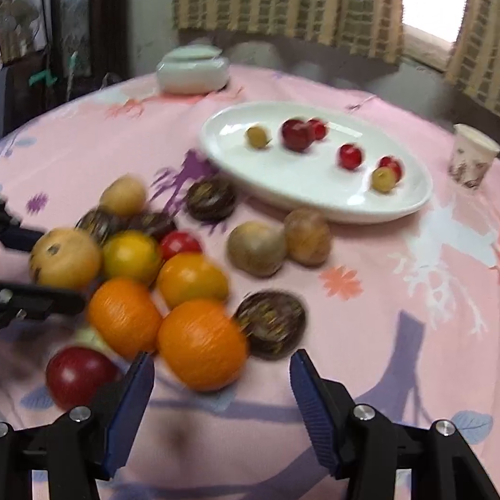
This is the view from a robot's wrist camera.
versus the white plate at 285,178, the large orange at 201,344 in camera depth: closer
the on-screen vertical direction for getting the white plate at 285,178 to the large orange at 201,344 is down
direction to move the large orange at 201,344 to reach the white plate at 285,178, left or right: right
